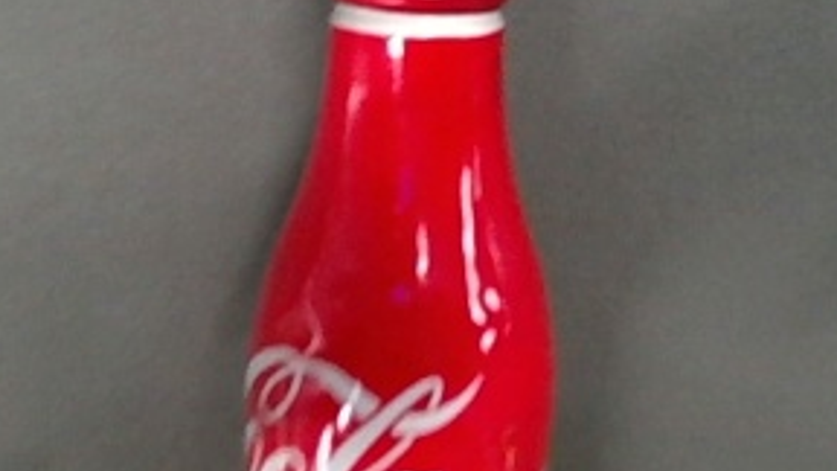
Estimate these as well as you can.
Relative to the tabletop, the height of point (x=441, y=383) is 5 cm.
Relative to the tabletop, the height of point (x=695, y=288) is 0 cm.
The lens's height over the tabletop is 20 cm.
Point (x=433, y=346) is 5 cm above the tabletop.
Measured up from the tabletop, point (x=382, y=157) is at 4 cm.
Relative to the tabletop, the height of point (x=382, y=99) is 4 cm.
